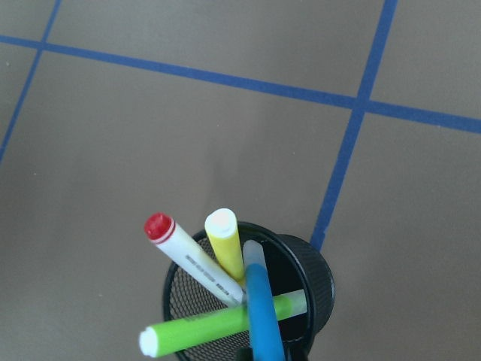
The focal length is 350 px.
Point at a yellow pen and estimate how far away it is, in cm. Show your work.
Position in the image: (221, 223)
Opposite edges: (214, 248), (240, 245)
Apparent size = sqrt((240 - 214)^2 + (248 - 245)^2) = 26 px
Physical size: about 1.4 cm
Distance from the camera = focal length * physical size / apparent size = 350 * 1.4 / 26 = 18.8 cm
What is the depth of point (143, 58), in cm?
37.5
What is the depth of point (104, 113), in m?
0.383
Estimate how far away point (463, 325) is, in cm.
22.8
